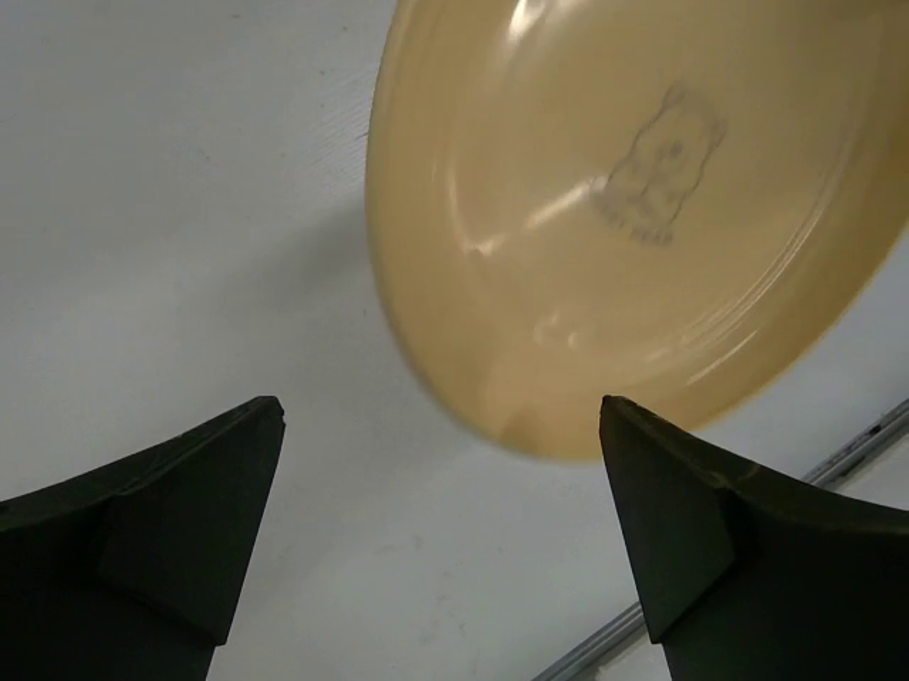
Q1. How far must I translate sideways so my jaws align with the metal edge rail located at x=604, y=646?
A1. right: 13 cm

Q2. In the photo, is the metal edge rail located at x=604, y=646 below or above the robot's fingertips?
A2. below

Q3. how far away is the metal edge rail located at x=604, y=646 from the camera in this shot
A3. approx. 46 cm

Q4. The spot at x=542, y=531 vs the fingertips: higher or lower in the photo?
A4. lower

